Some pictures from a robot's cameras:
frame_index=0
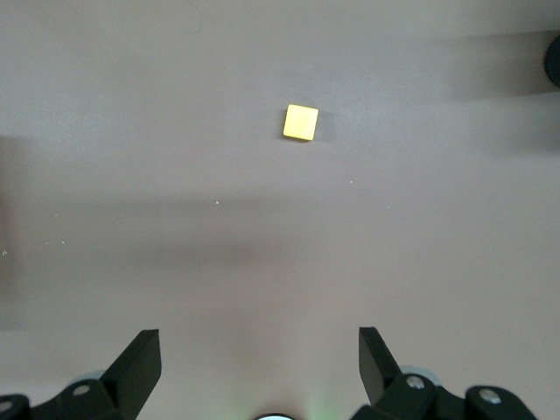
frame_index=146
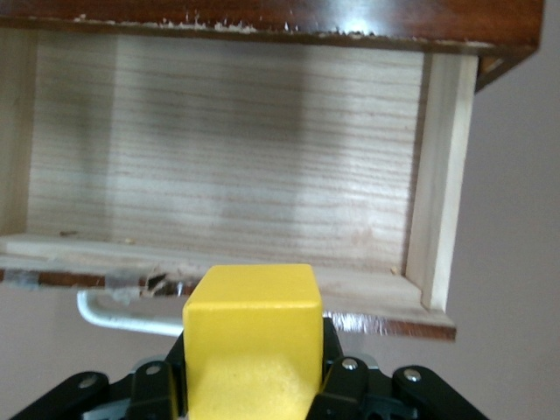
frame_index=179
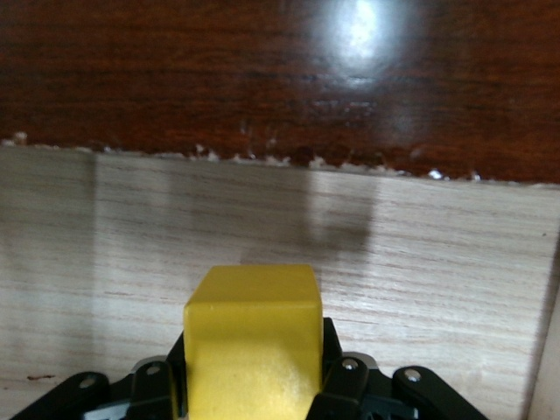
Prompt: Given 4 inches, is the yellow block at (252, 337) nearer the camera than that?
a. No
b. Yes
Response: a.

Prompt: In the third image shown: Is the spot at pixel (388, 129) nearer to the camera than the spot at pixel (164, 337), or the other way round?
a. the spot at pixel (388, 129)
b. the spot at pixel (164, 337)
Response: a.

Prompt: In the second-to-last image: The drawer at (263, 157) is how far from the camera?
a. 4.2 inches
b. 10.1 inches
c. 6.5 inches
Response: b.

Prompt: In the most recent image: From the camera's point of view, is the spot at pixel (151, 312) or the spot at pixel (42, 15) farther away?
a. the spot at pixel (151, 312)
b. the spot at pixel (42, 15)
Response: a.

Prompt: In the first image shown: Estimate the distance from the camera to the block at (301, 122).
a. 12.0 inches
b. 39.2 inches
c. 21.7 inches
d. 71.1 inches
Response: c.

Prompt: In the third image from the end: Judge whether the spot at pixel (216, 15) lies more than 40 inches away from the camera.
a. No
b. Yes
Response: a.

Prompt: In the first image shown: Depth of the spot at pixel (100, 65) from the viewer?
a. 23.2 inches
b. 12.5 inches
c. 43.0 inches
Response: a.

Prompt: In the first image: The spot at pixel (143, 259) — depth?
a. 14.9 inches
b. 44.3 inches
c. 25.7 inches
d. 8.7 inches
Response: c.

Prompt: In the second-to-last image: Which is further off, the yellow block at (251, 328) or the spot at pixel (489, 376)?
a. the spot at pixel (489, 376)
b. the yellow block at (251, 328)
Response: a.

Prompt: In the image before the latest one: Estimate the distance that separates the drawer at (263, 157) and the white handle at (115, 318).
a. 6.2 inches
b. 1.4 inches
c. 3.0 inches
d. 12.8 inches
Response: a.

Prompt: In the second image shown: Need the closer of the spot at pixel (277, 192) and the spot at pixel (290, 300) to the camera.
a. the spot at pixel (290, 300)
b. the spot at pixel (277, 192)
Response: a.

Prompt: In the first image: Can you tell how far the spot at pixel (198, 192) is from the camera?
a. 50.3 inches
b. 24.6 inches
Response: b.

